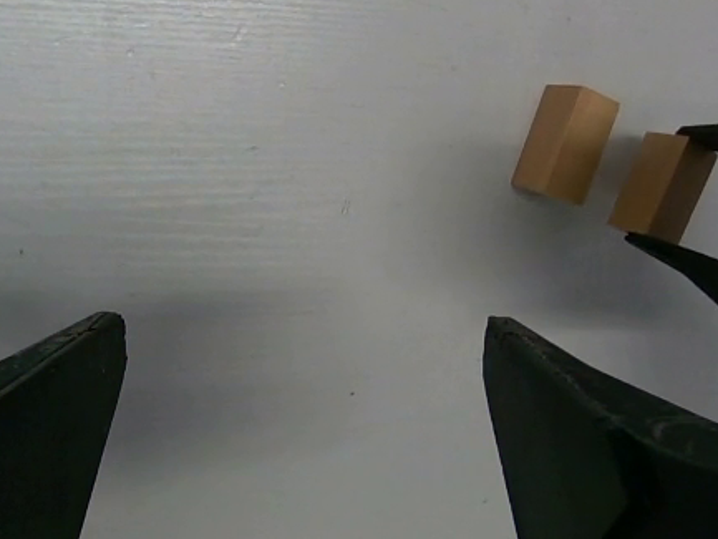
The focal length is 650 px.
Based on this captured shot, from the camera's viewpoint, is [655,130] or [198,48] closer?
[198,48]

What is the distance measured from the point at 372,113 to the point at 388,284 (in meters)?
0.079

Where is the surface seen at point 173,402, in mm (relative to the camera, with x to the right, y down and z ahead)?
(-80, 57, 279)

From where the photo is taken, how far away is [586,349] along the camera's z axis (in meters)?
0.368

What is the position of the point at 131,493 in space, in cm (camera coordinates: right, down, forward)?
(-10.0, 9.9, 28.3)

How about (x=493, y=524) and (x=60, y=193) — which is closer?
(x=60, y=193)

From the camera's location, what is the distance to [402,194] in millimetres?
296

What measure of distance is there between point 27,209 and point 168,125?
0.061m

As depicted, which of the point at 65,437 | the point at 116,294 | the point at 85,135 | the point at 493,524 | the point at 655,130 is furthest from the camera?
the point at 493,524

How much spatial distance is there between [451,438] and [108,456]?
17.2 cm

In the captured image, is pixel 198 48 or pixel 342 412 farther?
pixel 342 412

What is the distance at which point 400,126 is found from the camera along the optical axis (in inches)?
11.29

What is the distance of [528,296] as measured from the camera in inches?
13.44

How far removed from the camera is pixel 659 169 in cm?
31.4

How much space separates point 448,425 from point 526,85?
174 millimetres

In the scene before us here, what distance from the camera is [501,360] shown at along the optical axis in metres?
0.136

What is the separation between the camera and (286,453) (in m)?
0.309

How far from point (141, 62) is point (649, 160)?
0.238 m

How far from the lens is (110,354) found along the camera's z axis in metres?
0.139

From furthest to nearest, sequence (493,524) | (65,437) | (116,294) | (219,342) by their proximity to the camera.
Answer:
(493,524) > (219,342) > (116,294) > (65,437)

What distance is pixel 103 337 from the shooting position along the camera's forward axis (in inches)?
5.31

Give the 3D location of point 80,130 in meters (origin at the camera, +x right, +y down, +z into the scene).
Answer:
(-0.104, -0.052, 0.235)

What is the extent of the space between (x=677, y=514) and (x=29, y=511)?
0.305 feet
